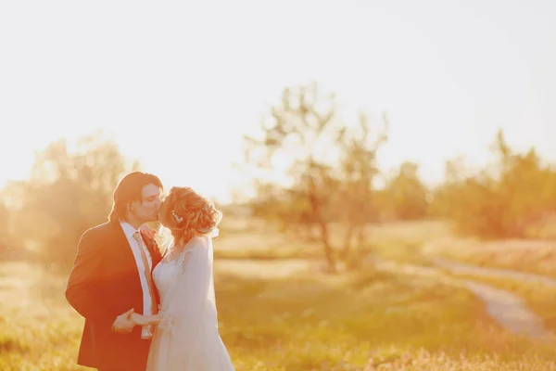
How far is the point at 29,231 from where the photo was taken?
1171 inches

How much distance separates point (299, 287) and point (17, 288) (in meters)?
11.8

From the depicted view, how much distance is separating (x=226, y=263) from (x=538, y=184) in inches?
1023

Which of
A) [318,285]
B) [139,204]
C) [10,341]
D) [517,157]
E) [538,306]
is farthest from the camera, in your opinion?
[517,157]

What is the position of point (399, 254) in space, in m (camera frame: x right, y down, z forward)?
(10.13, 5.74, 55.91)

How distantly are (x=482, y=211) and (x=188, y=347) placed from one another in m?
52.2

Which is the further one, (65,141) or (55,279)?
(65,141)

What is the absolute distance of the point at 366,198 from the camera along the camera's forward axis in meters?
33.3

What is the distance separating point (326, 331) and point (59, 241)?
1686 centimetres

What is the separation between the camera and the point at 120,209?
6133mm

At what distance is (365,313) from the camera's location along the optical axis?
2056 cm

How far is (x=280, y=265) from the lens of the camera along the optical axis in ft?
141

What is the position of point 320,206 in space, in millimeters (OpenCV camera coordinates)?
(2050, 1014, 32688)

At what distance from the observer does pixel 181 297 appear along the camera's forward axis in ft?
20.1

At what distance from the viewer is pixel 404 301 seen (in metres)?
22.5

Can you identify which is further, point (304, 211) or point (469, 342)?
point (304, 211)

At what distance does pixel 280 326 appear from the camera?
18.0m

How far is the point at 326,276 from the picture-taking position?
32.7 meters

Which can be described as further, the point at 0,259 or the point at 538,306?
the point at 0,259

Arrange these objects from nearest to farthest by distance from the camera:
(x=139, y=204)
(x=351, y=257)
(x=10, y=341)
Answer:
(x=139, y=204), (x=10, y=341), (x=351, y=257)

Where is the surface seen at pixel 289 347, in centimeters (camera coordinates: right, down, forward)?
(22, 308, 1280)

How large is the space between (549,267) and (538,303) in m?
12.6

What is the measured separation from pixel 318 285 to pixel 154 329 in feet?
75.6
